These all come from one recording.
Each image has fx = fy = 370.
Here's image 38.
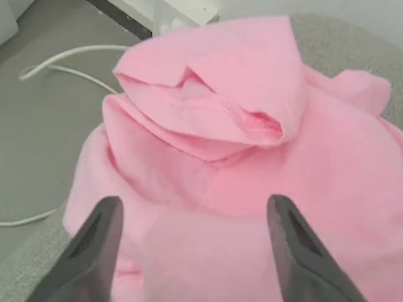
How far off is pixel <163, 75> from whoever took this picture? Maybe 20.7 cm.
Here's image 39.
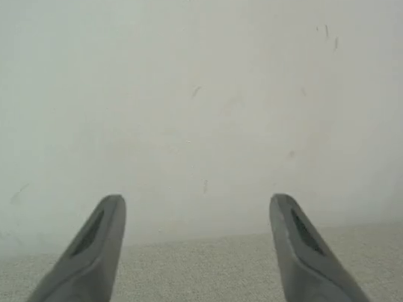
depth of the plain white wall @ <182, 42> The camera is 42.1 cm from the plain white wall @ <182, 42>.
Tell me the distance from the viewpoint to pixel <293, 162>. 52.9 cm from the camera.
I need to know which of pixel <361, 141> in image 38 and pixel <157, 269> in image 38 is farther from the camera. That's pixel <361, 141> in image 38.
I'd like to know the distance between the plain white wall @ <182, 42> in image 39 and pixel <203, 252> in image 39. Approximately 23.3 cm.
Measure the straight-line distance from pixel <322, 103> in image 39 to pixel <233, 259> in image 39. It comes to 27.7 cm.
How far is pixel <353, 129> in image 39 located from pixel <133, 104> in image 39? 32.2 cm
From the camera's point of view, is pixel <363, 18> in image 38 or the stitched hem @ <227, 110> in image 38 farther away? Pixel <363, 18> in image 38 sits farther back.
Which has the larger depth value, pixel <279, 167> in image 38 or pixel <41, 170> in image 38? It's pixel <41, 170> in image 38.
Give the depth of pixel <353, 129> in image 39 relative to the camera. Depth: 53.8 cm.
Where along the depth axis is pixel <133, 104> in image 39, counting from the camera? Approximately 43.1 cm.
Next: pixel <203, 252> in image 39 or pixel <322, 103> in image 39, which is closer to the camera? The closer one is pixel <203, 252> in image 39.
